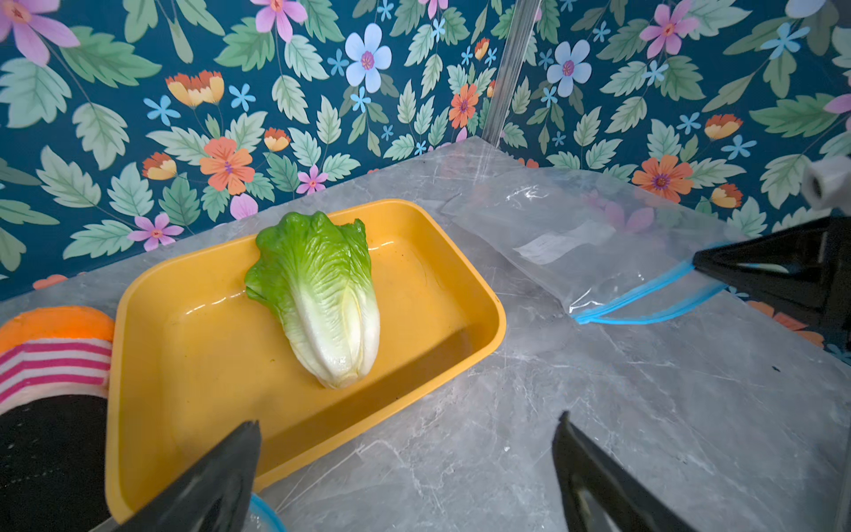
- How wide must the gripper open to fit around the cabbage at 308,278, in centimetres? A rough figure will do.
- About 11 centimetres.
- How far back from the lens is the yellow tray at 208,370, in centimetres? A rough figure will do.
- About 32 centimetres.
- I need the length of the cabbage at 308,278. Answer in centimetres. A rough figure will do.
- About 17 centimetres.
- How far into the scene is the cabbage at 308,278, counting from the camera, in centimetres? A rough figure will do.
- About 30 centimetres.
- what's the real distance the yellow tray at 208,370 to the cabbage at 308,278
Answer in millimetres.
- About 151 millimetres.
